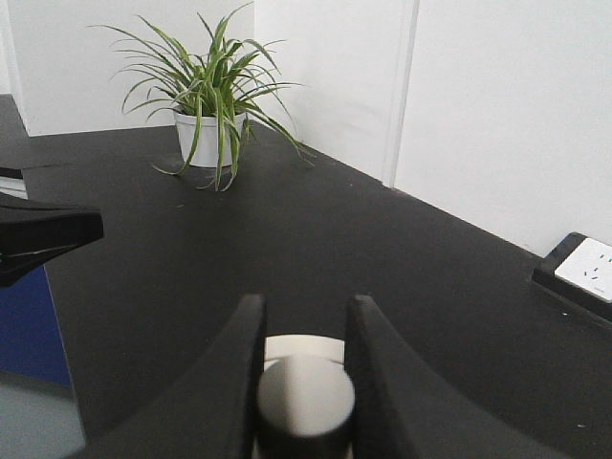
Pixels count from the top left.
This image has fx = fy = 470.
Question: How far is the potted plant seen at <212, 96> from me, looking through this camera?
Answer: 1070 millimeters

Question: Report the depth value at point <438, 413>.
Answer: 75 millimeters

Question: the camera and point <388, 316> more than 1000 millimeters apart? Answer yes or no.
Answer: no

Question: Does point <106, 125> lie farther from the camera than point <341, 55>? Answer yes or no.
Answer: yes

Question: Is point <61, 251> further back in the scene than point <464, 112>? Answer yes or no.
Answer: no

